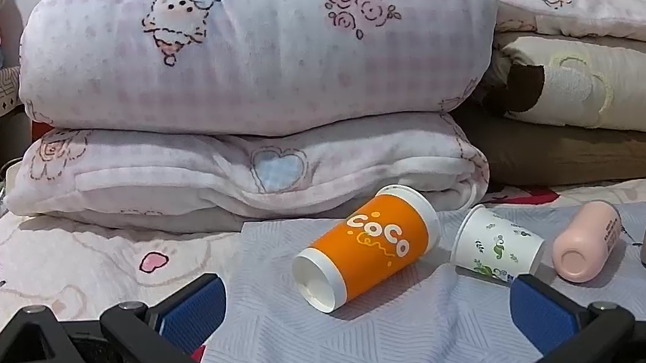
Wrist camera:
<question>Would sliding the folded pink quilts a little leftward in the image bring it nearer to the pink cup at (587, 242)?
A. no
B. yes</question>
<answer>A.</answer>
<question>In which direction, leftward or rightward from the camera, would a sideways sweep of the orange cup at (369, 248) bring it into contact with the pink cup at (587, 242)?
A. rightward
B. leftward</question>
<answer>A.</answer>
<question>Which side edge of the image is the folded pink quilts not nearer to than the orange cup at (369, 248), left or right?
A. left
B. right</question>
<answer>B.</answer>
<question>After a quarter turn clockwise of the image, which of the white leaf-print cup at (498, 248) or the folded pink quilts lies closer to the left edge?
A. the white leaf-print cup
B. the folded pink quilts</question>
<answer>A.</answer>
